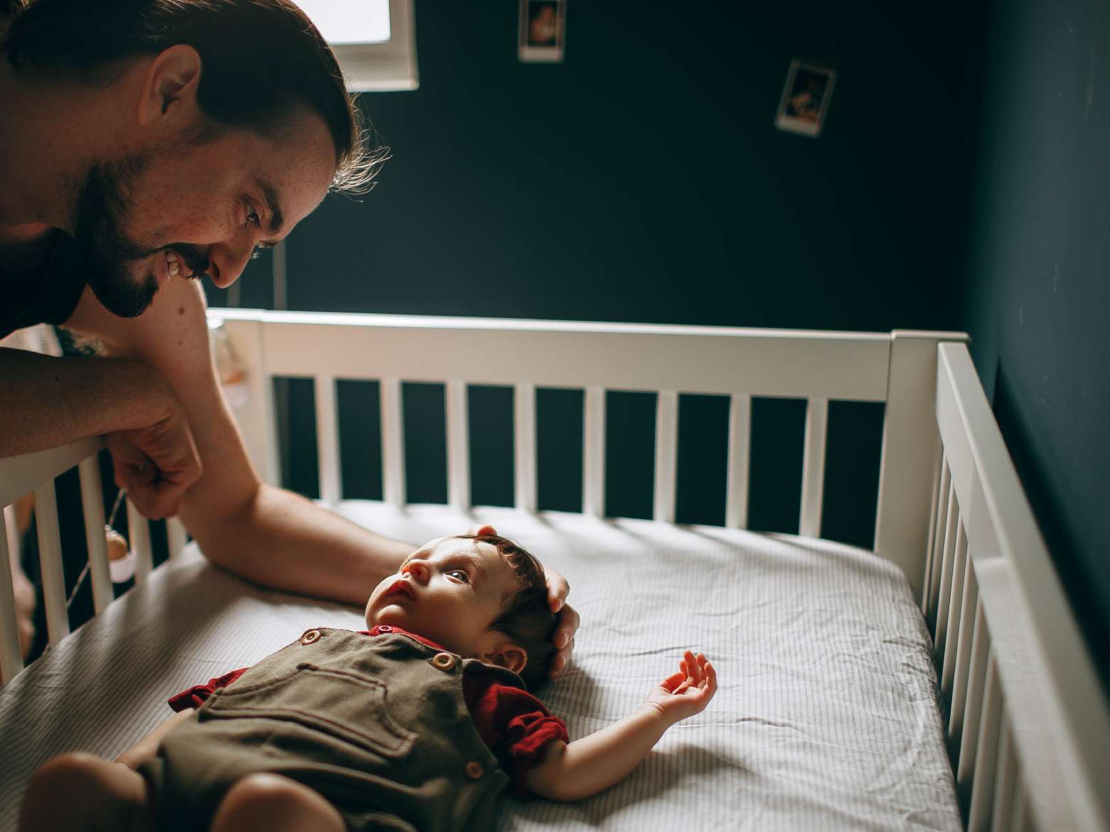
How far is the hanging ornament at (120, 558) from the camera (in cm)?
159.9
